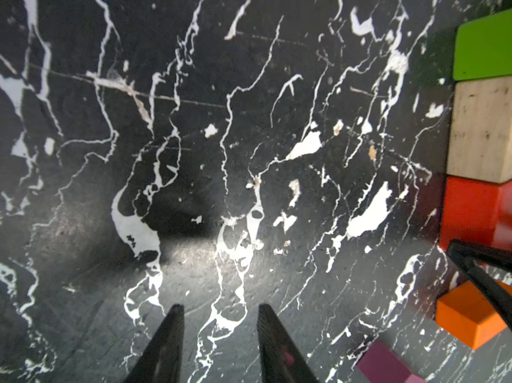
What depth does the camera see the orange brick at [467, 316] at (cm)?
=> 18.6 cm
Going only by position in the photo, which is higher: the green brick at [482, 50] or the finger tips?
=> the green brick at [482, 50]
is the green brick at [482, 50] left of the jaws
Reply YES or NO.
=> NO
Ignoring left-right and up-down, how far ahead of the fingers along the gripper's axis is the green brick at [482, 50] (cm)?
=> 8.3 cm
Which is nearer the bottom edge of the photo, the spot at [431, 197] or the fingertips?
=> the fingertips
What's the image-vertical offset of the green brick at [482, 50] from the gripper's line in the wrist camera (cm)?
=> 10.0 cm up
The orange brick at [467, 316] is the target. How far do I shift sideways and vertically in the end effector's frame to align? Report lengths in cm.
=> 20.6 cm right, 8.3 cm down
